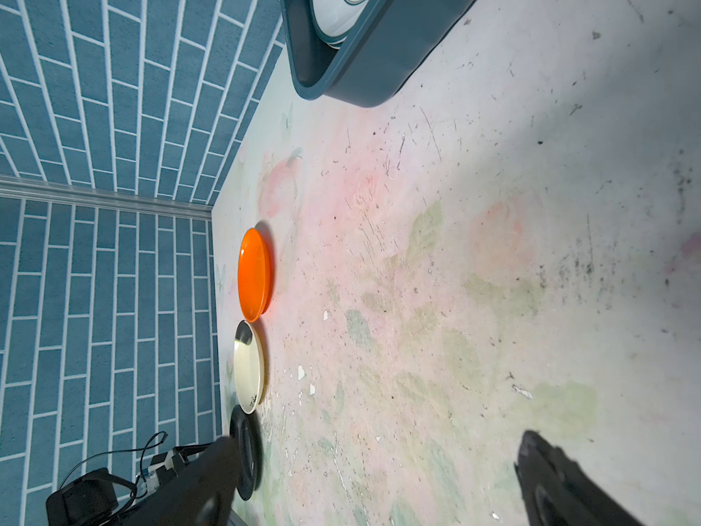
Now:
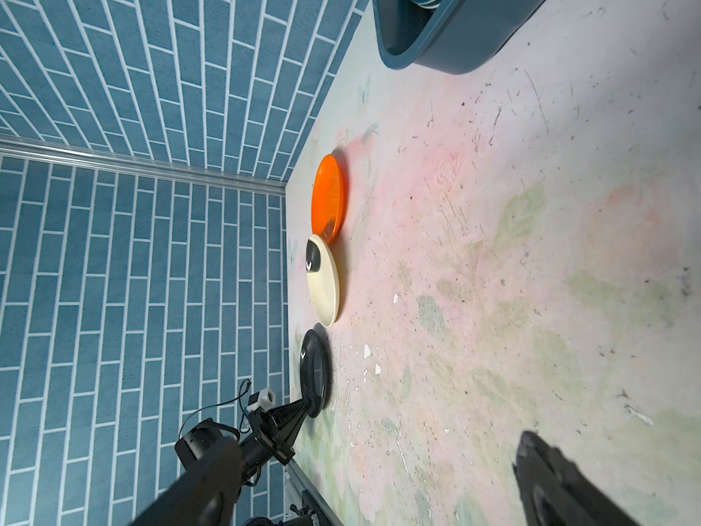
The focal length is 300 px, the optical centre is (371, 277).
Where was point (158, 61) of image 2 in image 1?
[52, 74]
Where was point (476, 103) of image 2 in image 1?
[385, 133]
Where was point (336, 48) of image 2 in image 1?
[259, 75]
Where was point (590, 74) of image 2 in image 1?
[466, 113]
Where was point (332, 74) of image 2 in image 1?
[256, 100]
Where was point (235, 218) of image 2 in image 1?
[152, 245]
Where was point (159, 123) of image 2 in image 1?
[54, 141]
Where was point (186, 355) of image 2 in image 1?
[91, 404]
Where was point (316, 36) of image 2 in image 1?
[238, 63]
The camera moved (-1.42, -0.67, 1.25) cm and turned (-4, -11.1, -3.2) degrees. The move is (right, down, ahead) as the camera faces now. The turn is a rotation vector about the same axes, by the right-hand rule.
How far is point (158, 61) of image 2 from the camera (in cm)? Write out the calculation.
In image 1: (52, 74)
Lens distortion: small, but non-square pixels can throw off triangulation
Estimated depth: about 52.0 cm
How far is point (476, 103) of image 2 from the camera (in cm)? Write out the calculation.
In image 1: (385, 133)
Lens distortion: small, but non-square pixels can throw off triangulation
Estimated depth: about 24.4 cm
